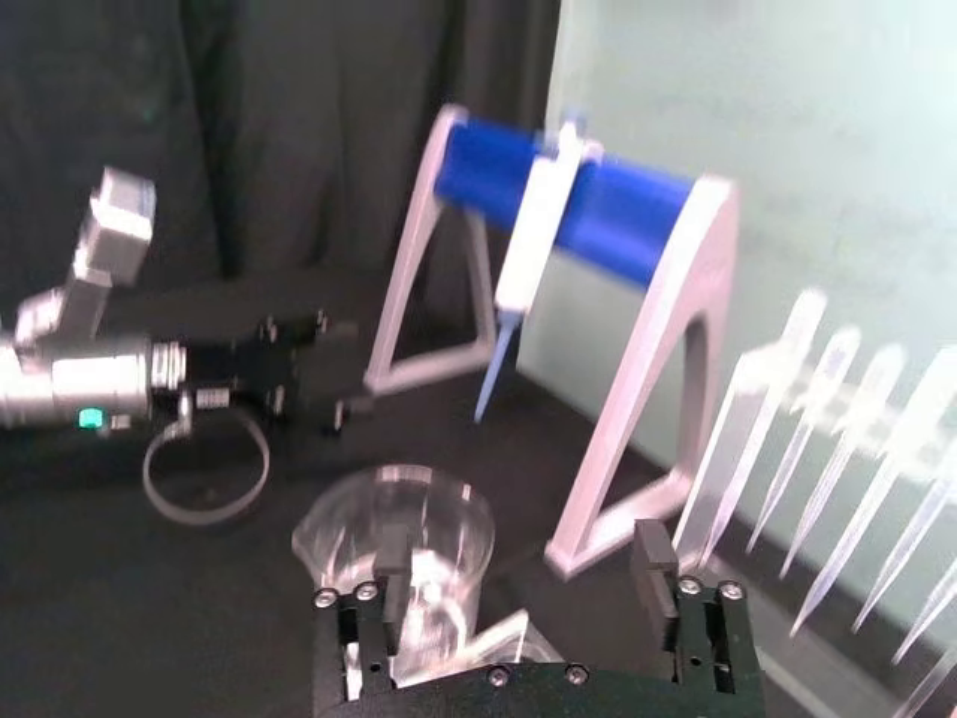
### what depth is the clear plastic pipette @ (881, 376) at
29.5 centimetres.

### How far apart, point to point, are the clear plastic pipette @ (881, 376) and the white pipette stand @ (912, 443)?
3.6 centimetres.

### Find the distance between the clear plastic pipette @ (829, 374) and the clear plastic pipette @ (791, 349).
2.3 centimetres.

